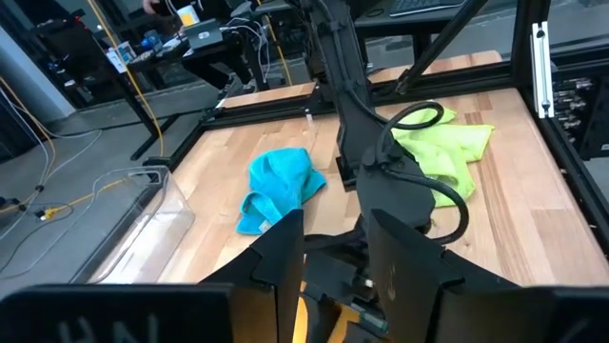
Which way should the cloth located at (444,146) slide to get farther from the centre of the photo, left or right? Right.
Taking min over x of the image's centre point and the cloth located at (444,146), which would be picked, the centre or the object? The centre.
